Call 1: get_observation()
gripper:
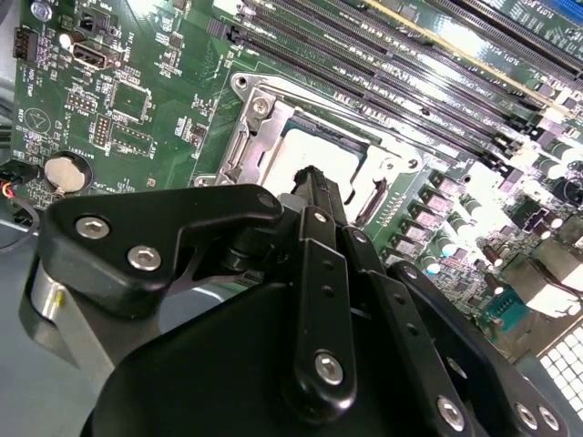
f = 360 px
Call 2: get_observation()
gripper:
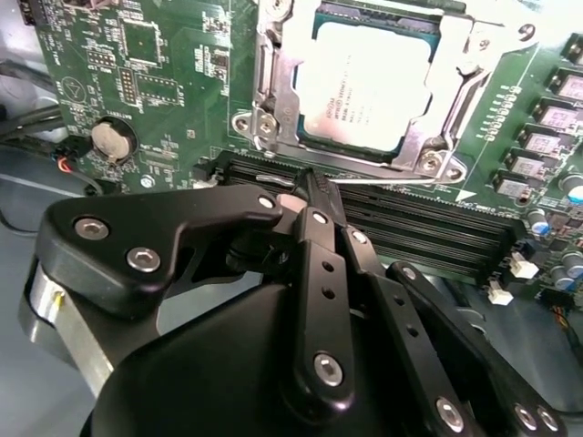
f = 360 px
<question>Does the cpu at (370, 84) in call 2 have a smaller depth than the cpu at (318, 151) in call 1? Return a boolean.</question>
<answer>true</answer>
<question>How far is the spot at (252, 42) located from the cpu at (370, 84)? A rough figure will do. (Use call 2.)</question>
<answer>2 in</answer>
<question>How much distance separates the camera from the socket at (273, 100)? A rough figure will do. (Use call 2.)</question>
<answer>6 in</answer>
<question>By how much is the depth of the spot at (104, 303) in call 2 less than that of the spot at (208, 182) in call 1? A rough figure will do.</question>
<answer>5 in</answer>
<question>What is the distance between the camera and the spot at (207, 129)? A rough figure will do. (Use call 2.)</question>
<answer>7 in</answer>
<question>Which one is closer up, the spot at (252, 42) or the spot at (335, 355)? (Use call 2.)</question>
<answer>the spot at (335, 355)</answer>
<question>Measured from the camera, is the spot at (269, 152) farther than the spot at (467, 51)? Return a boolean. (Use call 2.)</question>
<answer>true</answer>
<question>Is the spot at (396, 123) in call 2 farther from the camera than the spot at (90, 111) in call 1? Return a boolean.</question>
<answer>false</answer>
